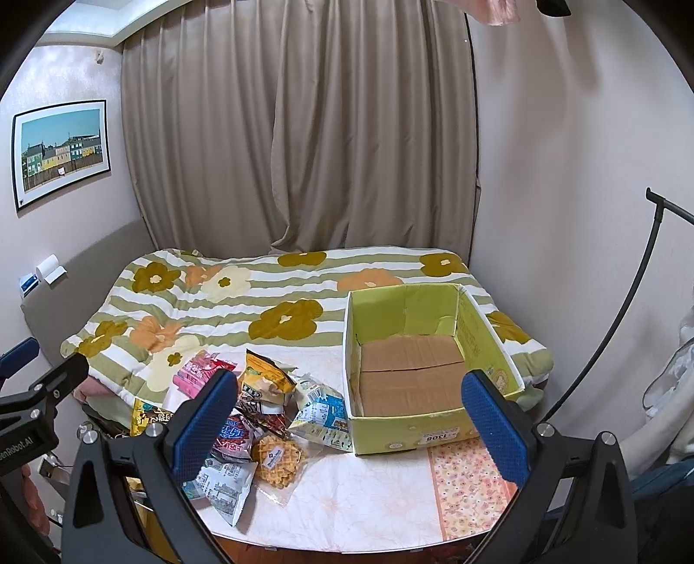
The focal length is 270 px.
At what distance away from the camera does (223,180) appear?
1335mm

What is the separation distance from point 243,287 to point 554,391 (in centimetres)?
140.0

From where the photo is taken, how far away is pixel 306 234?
1.530 meters

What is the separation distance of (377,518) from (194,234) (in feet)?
5.864

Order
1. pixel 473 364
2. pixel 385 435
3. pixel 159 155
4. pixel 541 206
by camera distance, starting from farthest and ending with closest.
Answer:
pixel 159 155 → pixel 541 206 → pixel 473 364 → pixel 385 435

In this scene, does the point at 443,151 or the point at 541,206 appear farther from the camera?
the point at 443,151

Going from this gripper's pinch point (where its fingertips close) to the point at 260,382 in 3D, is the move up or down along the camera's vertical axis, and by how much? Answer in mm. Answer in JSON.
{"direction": "down", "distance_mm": 90}

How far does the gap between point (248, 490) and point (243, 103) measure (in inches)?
62.01

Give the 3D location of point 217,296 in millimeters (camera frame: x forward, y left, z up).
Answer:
(1120, 598, 1)

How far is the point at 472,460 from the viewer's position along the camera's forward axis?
0.320m

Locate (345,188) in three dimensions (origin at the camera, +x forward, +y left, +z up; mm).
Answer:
(1441, 14, 618)

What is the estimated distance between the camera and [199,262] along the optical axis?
1455 mm

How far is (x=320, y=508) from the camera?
0.935 ft

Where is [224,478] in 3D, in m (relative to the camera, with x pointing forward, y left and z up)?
(0.272, 0.168, -0.248)

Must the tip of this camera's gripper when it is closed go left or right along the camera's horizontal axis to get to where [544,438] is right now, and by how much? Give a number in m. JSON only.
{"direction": "right", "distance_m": 0.062}

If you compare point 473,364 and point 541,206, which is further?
point 541,206

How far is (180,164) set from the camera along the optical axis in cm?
126.4

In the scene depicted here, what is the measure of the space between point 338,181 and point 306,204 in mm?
223

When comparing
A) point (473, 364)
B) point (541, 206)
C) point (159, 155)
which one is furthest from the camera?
point (159, 155)

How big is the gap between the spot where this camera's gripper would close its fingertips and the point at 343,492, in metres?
0.300

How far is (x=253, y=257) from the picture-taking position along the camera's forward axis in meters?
1.505

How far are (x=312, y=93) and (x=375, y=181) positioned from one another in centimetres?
60.9

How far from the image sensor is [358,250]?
4.727 feet

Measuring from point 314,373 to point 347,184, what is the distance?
3.992 feet

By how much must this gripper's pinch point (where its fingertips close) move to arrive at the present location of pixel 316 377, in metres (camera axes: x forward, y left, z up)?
(0.366, 0.061, -0.119)

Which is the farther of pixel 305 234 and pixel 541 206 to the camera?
pixel 305 234

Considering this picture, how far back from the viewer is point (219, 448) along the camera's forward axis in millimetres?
298
